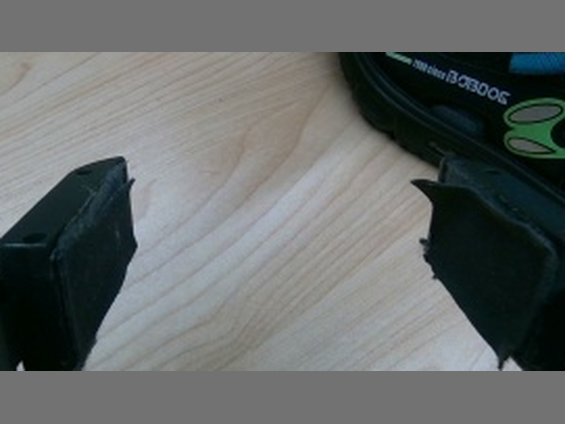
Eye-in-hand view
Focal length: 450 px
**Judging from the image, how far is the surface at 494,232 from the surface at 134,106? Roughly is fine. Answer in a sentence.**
The real-world distance between the surface at 494,232 and the surface at 134,106 is approximately 18 centimetres.

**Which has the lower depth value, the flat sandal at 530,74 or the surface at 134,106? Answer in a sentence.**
Between the surface at 134,106 and the flat sandal at 530,74, the nearer to the camera turns out to be the flat sandal at 530,74.

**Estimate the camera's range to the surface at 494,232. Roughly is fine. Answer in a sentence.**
Seen from the camera, the surface at 494,232 lies at a depth of 9 centimetres.

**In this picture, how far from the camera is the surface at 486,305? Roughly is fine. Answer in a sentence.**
The camera sees the surface at 486,305 at a depth of 9 centimetres.

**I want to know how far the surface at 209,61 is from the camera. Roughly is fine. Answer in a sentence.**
The surface at 209,61 appears at a camera distance of 24 centimetres.

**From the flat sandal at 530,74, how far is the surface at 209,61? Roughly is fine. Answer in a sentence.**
The straight-line distance between the flat sandal at 530,74 and the surface at 209,61 is 15 centimetres.

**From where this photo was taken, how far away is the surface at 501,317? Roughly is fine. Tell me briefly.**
The surface at 501,317 sits 9 centimetres from the camera.

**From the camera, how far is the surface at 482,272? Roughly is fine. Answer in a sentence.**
By my estimate, the surface at 482,272 is 9 centimetres from the camera.

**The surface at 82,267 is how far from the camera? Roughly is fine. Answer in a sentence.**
The z-distance from the camera to the surface at 82,267 is 8 centimetres.

